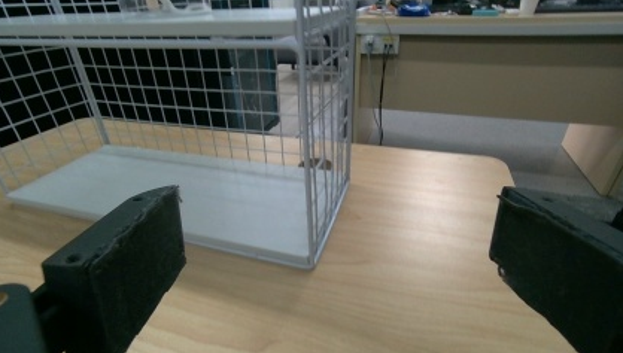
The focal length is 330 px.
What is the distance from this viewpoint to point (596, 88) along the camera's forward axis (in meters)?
1.299

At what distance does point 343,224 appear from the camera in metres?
0.338

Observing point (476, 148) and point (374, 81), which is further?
point (476, 148)

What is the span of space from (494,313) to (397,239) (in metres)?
0.101

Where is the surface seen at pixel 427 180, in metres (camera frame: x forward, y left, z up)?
(0.403, -0.143, -0.006)

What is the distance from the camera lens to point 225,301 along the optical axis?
25.9 cm

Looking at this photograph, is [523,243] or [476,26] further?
[476,26]

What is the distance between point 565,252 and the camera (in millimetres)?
67

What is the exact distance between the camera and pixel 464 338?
223 millimetres

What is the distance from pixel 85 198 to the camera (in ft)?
1.241

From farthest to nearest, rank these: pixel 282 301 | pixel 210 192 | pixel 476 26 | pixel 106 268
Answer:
1. pixel 476 26
2. pixel 210 192
3. pixel 282 301
4. pixel 106 268

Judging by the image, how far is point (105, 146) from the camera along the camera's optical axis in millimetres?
505

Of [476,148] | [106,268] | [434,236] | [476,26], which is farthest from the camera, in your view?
[476,148]

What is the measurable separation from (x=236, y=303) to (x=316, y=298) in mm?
64

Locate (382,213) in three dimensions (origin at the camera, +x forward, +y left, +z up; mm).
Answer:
(350, -76, -40)

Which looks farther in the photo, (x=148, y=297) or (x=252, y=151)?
(x=252, y=151)

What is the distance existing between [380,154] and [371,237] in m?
0.184

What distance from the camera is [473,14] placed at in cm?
140.5

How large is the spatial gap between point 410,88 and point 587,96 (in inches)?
27.55

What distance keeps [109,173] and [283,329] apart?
0.335 m

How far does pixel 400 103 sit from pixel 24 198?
1.484 meters

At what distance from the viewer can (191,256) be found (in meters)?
0.305

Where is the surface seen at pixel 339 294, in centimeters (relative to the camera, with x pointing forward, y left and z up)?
(26.1, -2.2, -9.5)
